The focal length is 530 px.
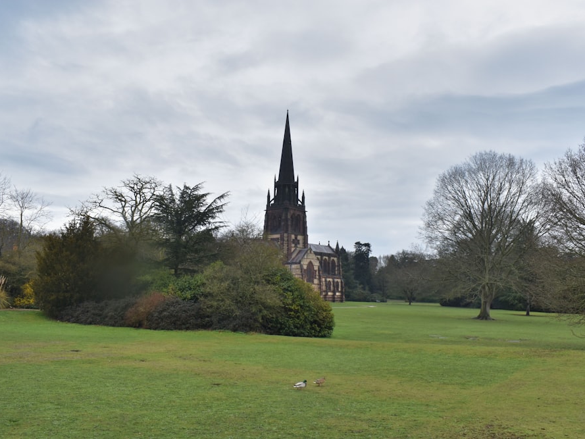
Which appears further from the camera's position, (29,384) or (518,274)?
(518,274)

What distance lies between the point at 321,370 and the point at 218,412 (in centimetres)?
548

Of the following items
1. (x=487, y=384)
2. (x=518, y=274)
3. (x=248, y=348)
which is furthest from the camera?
(x=518, y=274)

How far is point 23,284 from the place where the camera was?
113ft

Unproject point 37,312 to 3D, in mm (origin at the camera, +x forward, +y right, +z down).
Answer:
(30735, -14732, 5370)

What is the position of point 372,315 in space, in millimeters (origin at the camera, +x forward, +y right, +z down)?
(48905, 7408, 8872)

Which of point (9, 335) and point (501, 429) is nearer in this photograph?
point (501, 429)

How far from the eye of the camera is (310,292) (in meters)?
26.2

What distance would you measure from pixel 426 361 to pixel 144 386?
27.9ft

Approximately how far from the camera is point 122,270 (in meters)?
30.2

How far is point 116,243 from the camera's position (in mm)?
31624

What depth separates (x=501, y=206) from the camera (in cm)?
4533

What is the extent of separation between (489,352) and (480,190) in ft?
101

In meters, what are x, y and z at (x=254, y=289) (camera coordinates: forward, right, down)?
(24.85, -1.79, 3.27)

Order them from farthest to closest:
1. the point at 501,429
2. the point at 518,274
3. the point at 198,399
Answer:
the point at 518,274
the point at 198,399
the point at 501,429

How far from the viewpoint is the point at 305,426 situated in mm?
7823

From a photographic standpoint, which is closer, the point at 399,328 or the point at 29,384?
the point at 29,384

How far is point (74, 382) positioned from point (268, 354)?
22.3 ft

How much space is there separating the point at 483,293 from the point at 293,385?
3864 cm

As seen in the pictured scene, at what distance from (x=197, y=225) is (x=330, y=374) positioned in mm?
22051

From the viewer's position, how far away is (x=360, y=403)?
951 centimetres

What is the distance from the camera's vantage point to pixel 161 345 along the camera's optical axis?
59.3ft

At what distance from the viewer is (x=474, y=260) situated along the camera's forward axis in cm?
4706
